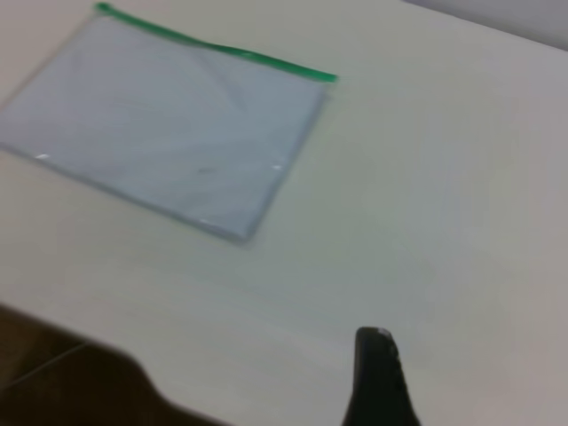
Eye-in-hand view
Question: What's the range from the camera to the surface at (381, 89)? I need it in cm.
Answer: Approximately 64.1 cm.

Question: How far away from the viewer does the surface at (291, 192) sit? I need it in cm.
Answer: Approximately 55.8 cm.

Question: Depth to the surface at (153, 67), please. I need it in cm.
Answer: I'd estimate 63.5 cm.

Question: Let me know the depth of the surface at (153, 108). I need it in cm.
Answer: 60.2 cm, roughly.

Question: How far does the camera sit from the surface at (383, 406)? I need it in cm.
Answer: 9.2 cm or so.

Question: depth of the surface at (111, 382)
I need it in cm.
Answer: About 121.8 cm from the camera.

